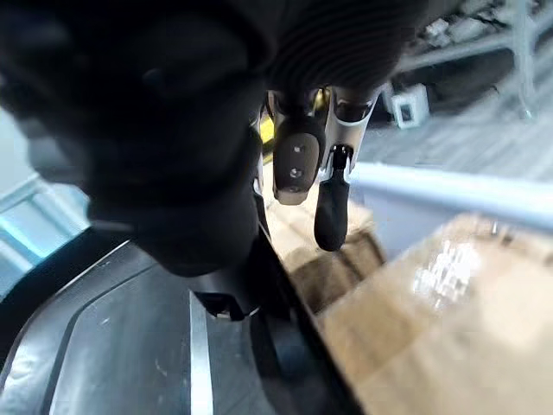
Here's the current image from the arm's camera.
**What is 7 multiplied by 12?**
84

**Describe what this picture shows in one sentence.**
A blurry close-up from a wrist or gripper camera shows dark mechanical parts with metal-and-black fingers above brown cardboard, with a grey floor in the background.

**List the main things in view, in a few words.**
Black gripper parts, metal fingers, brown cardboard, grey floor

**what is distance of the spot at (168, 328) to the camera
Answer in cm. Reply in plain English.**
The spot at (168, 328) sits about 14.8 cm away.

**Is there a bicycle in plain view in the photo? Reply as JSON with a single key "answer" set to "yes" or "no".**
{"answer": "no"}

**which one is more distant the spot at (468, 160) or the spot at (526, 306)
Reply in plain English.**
The spot at (468, 160), I'd say.

